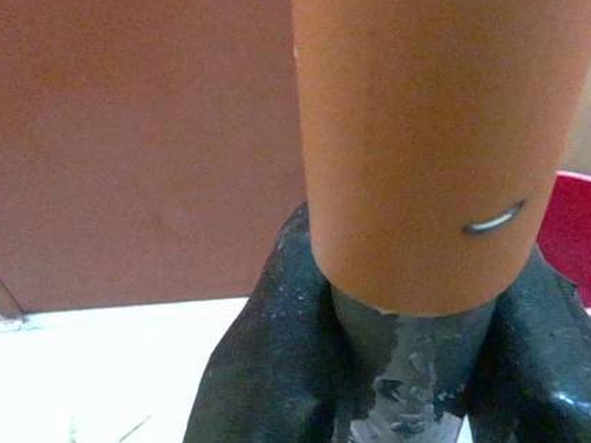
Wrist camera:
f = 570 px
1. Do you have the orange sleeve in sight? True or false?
true
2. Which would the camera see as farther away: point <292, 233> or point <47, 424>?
point <47, 424>
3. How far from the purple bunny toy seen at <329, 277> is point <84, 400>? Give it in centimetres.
no purple bunny toy in this image
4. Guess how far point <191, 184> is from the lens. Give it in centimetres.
roughly 88.4 cm
